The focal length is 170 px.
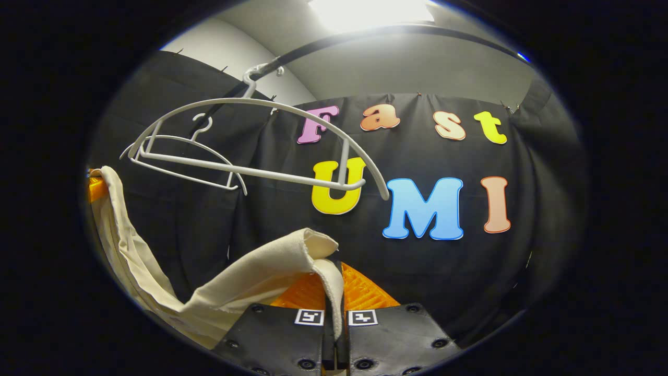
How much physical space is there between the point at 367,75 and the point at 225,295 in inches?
96.36

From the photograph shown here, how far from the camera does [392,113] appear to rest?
2.654ft

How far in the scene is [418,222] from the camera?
593mm

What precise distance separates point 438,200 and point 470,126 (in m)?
0.528

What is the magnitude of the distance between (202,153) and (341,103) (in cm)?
94.9

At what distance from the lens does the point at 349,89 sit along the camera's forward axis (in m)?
1.964

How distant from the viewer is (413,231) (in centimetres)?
58.5

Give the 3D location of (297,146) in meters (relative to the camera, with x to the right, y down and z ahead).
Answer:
(-0.237, -0.320, 0.981)

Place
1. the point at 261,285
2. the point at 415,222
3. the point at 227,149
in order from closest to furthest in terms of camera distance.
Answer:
1. the point at 261,285
2. the point at 415,222
3. the point at 227,149

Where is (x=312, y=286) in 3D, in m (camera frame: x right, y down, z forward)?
(-0.016, 0.072, 0.094)

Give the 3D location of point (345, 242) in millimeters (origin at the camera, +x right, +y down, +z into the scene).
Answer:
(40, 232, 653)

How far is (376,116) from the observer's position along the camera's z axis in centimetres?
84.1

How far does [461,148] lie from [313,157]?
2.567 feet

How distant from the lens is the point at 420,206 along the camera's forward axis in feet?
1.999

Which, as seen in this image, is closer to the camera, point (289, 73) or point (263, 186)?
point (263, 186)

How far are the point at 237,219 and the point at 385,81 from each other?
2.368m

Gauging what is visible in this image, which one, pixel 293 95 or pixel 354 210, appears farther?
pixel 293 95

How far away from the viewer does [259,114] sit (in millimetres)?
1064

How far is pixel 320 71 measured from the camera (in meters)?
1.671

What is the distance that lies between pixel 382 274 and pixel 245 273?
58.7cm

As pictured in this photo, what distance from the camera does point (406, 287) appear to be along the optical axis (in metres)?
0.504

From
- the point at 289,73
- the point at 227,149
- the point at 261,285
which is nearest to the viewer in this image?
the point at 261,285
